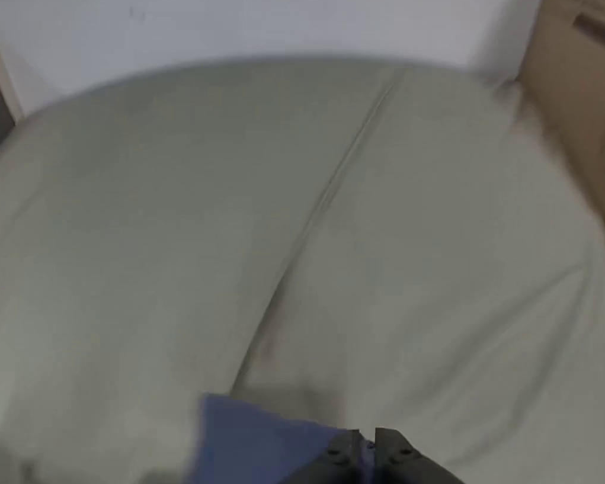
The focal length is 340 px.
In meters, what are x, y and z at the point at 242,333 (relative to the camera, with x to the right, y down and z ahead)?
(-0.051, 0.073, 0.266)

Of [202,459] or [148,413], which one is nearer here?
[202,459]

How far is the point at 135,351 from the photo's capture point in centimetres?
26.5

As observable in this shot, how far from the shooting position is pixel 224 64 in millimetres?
714

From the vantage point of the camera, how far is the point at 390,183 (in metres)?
0.371

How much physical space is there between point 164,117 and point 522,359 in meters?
0.625

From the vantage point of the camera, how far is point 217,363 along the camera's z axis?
251 millimetres

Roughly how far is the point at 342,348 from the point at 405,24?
0.712 metres

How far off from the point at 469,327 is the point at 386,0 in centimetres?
69.9

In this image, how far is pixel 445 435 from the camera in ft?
0.633

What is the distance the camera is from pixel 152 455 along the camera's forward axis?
20.6 centimetres

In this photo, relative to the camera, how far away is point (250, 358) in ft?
0.823

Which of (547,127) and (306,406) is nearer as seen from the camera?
(306,406)

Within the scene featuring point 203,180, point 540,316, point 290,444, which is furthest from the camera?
point 203,180

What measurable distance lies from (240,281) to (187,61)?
28.61 inches

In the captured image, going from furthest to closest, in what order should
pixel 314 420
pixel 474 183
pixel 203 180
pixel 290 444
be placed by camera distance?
pixel 203 180 > pixel 474 183 > pixel 314 420 > pixel 290 444

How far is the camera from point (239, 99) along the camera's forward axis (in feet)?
1.829

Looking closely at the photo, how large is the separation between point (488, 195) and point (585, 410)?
26.0 cm

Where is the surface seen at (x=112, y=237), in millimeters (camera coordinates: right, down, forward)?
(-225, -13, 363)

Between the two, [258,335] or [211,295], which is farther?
[211,295]

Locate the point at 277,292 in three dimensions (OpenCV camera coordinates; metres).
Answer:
(-0.022, 0.043, 0.288)

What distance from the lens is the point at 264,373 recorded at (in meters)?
0.241

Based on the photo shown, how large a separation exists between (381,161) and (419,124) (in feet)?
0.397
